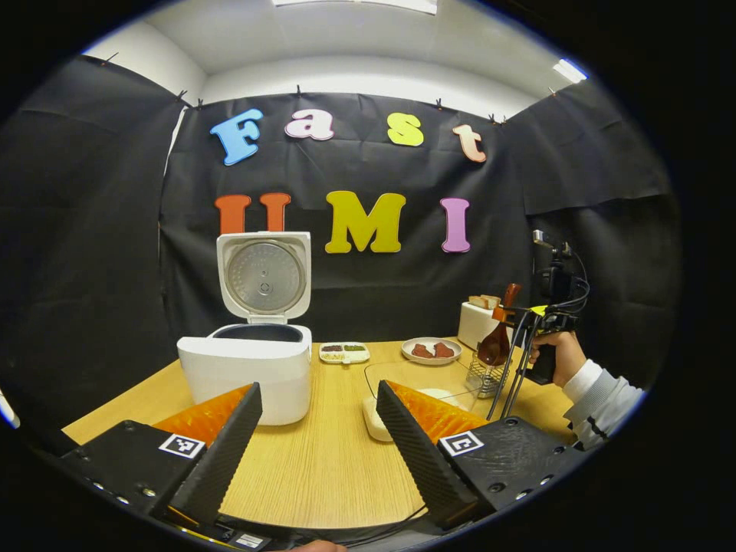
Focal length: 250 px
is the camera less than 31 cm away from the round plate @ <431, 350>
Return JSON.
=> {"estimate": false}
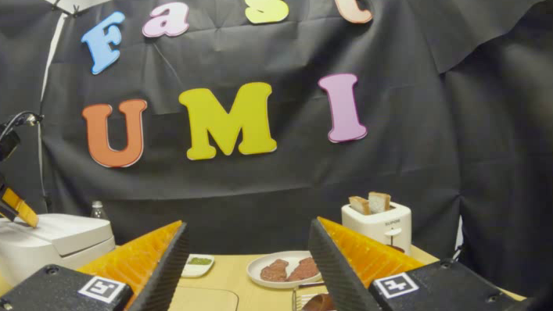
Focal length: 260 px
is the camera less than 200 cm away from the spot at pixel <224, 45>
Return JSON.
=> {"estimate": true}
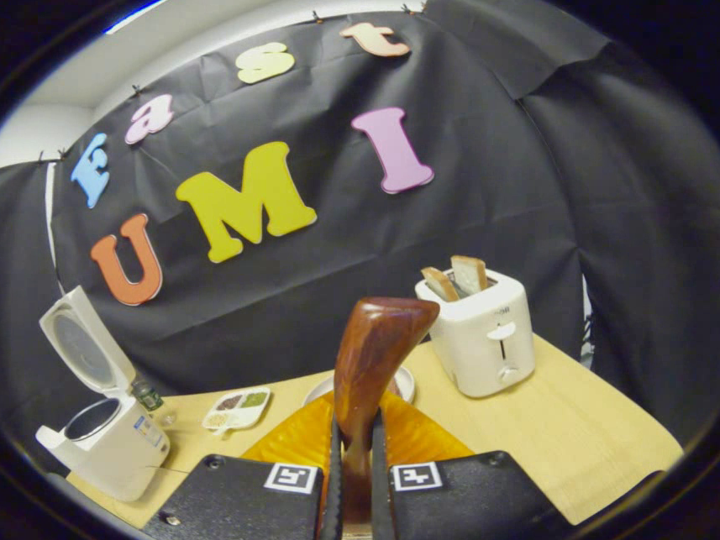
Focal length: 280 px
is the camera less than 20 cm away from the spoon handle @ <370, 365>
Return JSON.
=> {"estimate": true}
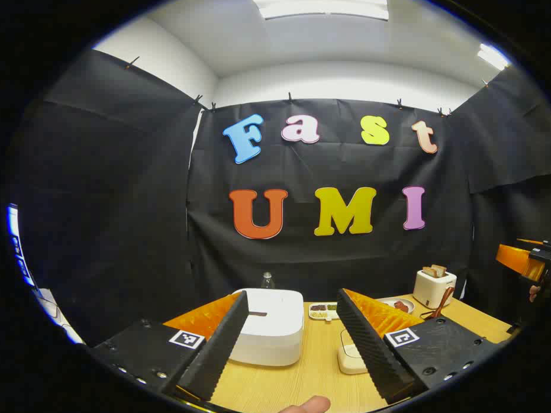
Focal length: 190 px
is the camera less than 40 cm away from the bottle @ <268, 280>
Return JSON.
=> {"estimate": false}
